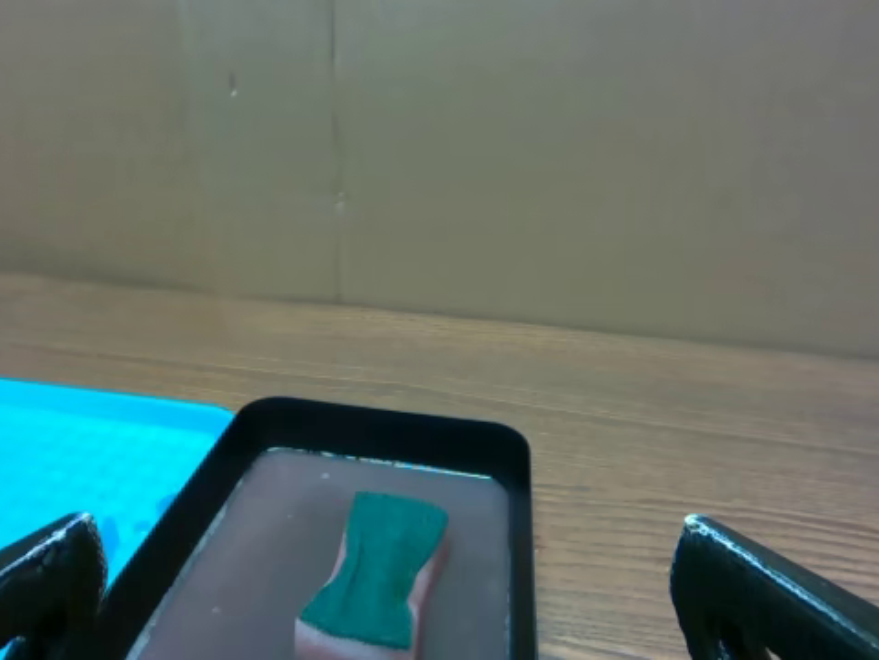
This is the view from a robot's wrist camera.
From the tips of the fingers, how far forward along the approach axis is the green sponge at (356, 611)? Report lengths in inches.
4.6 in.
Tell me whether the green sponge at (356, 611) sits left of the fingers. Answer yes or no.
Yes.
